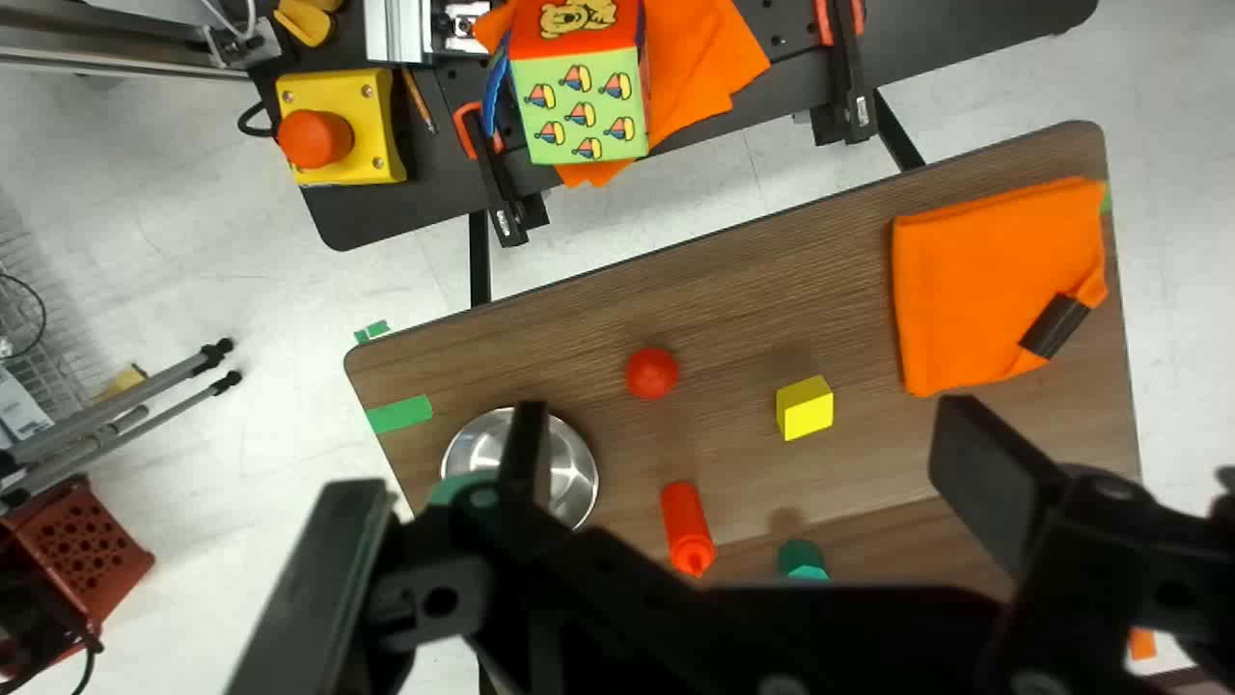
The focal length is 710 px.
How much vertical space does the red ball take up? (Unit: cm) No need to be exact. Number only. 3
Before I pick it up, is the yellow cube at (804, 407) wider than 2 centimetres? yes
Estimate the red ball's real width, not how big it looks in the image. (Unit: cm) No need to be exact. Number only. 4
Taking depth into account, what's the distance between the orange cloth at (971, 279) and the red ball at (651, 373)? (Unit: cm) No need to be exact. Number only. 26
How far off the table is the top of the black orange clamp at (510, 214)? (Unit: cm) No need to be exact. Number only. 2
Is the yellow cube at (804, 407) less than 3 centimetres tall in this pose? no
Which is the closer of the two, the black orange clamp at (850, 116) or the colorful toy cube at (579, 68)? colorful toy cube
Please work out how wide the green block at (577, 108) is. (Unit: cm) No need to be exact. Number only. 8
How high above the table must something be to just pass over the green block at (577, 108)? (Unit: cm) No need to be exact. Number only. 12
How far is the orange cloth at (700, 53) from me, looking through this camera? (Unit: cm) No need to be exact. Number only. 51
